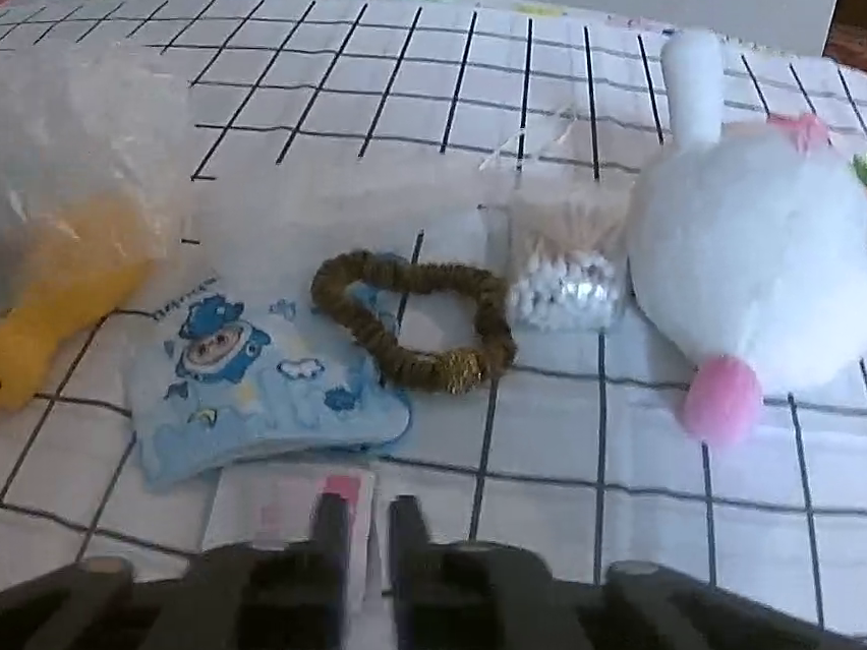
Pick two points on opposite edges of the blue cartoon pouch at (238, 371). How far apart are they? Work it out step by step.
Real size ~ 8.4 cm
Edge pixels: (129, 392), (359, 349)
Size in the image = sqrt((359 - 129)**2 + (392 - 349)**2) = 234 px
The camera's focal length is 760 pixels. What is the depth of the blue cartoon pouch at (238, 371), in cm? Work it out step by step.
Depth = focal length * real size / size in the image = 760 * 8.4 / 234 = 27.3 cm
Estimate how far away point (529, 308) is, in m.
0.27
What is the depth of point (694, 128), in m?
0.24
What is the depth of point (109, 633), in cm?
7.5
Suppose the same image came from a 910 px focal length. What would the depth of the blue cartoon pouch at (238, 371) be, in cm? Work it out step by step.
Depth = focal length * real size / size in the image = 910 * 8.4 / 234 = 32.7 cm
